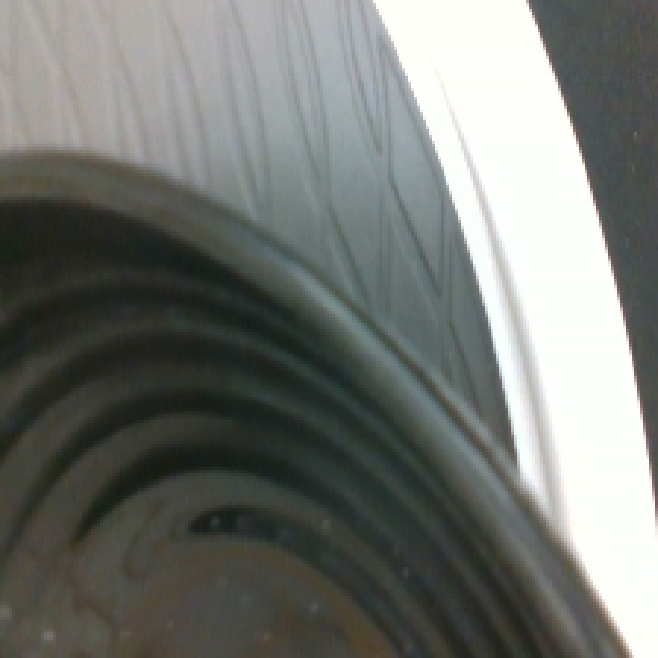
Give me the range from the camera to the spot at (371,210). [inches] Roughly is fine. Roughly 4 inches from the viewpoint.
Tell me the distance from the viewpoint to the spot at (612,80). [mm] The camera is 269 millimetres from the spot at (612,80).
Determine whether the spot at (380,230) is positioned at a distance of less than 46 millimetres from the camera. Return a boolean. false
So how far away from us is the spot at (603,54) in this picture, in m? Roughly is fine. Roughly 0.27 metres.
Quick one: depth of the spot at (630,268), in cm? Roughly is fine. Maybe 27 centimetres.
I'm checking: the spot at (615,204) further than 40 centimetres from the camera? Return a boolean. false
